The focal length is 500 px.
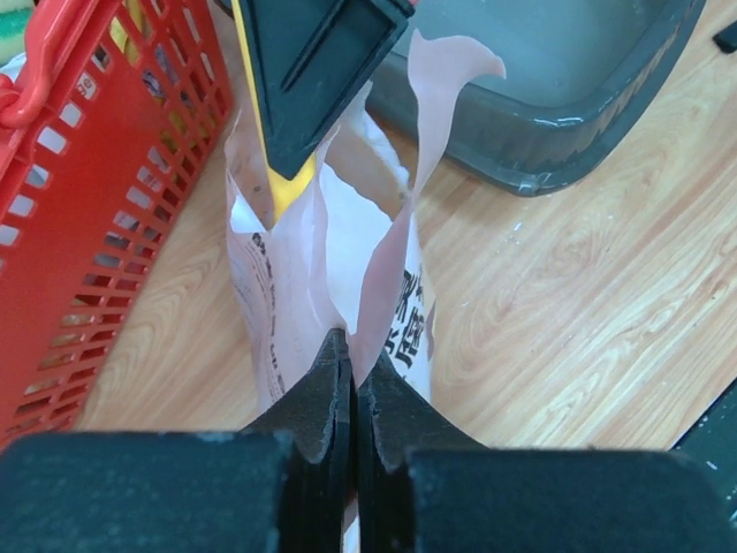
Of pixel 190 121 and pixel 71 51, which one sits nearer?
pixel 71 51

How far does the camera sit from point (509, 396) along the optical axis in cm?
40.8

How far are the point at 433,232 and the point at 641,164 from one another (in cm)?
18.7

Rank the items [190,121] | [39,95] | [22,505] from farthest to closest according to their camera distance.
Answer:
[190,121] → [39,95] → [22,505]

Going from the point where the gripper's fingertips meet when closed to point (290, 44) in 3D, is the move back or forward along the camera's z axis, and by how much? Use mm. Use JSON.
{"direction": "forward", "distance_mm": 40}

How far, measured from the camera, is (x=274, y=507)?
3.2cm

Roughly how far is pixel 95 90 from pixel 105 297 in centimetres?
16.5

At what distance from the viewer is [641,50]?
0.31m

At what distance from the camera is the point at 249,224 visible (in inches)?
8.29

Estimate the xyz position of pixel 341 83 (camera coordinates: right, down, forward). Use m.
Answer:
(-0.011, -0.076, 0.197)

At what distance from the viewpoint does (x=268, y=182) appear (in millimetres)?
222

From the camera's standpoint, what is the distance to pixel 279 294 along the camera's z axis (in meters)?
0.18

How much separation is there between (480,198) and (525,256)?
0.06 metres

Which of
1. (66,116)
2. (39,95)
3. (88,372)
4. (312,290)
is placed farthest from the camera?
(88,372)

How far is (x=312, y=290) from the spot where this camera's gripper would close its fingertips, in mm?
24

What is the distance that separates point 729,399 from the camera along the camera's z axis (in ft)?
1.32

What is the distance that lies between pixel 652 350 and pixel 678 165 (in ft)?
0.52

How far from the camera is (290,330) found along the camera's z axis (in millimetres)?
170

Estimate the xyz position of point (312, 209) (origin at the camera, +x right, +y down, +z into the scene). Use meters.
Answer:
(-0.021, -0.025, 0.186)

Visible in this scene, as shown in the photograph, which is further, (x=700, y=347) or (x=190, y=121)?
(x=700, y=347)

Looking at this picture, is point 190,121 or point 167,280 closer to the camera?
point 190,121

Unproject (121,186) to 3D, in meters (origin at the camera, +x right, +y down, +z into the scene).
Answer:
(-0.154, -0.056, 0.307)

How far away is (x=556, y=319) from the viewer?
414 mm

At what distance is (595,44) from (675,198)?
0.15 m

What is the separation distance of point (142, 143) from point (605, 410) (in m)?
0.40

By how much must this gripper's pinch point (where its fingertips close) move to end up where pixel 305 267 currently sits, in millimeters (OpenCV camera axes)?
(-17, -22, 22)

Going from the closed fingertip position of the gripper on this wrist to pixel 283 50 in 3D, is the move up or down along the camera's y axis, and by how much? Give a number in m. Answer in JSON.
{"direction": "up", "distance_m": 0.105}
